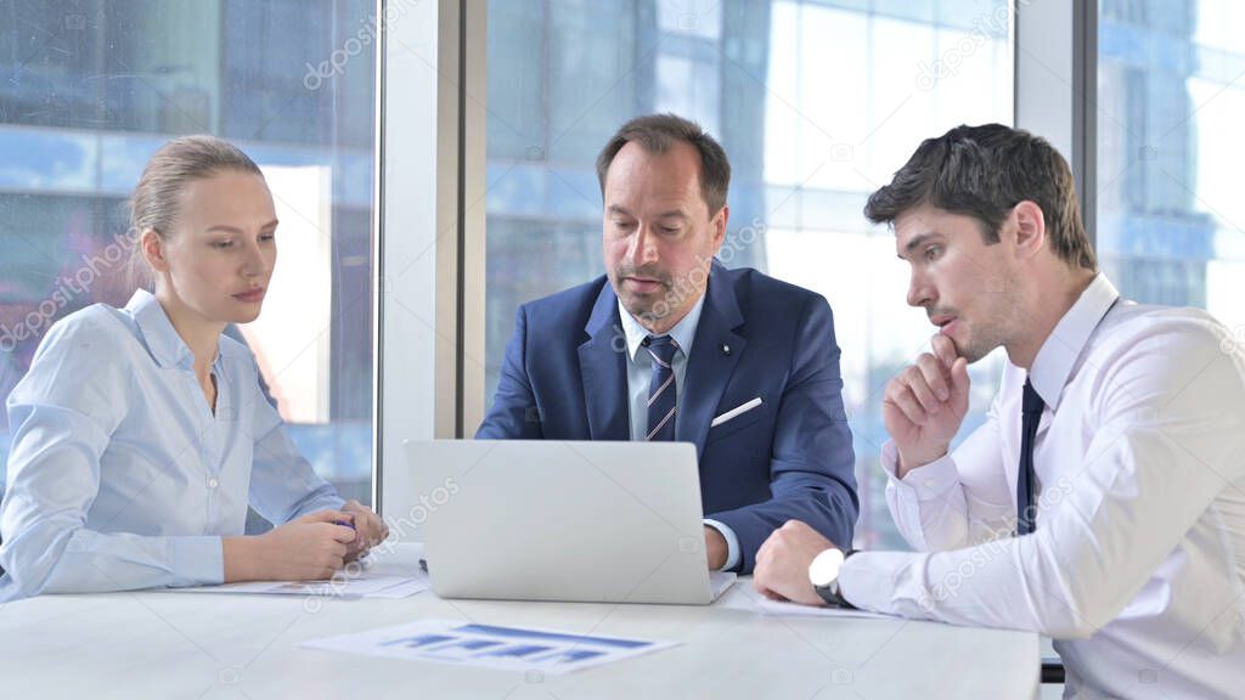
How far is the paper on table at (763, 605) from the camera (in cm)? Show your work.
Edge pixels: (721, 597), (897, 618)
True span ≈ 23.7 cm
Span in the image = √((897 − 721)² + (618 − 597)²) = 177 px
Focal length ≈ 1210 px
Distance = focal length × true span ÷ span in the image = 1210 × 23.7 ÷ 177 = 162.0 cm
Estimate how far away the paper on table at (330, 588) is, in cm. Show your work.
Edge pixels: (175, 590), (426, 590)
True span ≈ 36.7 cm
Span in the image = 426 − 175 = 251 px
Distance = focal length × true span ÷ span in the image = 1210 × 36.7 ÷ 251 = 176.9 cm
